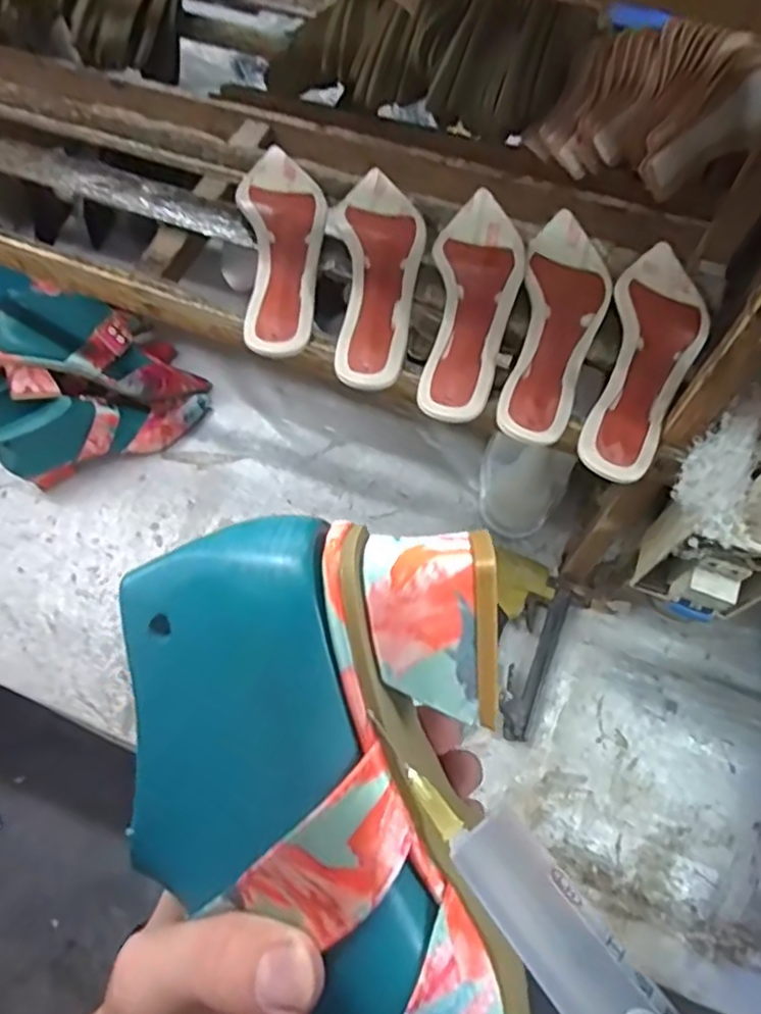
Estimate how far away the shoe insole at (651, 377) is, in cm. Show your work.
Edges: (672, 248), (617, 483)
Physical span ≈ 19.5 cm
Apparent span = √((672 - 617)² + (483 - 248)²) = 241 px
Focal length ≈ 630 px
Distance from the camera = focal length · physical span / apparent span = 630 · 19.5 / 241 = 51.0 cm
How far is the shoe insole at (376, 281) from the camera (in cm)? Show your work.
Edges: (377, 169), (377, 390)
Physical span ≈ 19.0 cm
Apparent span = 390 - 169 = 221 px
Distance from the camera = focal length · physical span / apparent span = 630 · 19.0 / 221 = 54.2 cm
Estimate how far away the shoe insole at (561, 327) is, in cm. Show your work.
Edges: (573, 215), (528, 443)
Physical span ≈ 19.4 cm
Apparent span = √((573 - 528)² + (443 - 215)²) = 232 px
Distance from the camera = focal length · physical span / apparent span = 630 · 19.4 / 232 = 52.7 cm
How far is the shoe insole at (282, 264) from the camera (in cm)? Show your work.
Edges: (277, 146), (289, 357)
Physical span ≈ 18.5 cm
Apparent span = √((289 - 277)² + (357 - 146)²) = 211 px
Distance from the camera = focal length · physical span / apparent span = 630 · 18.5 / 211 = 55.2 cm
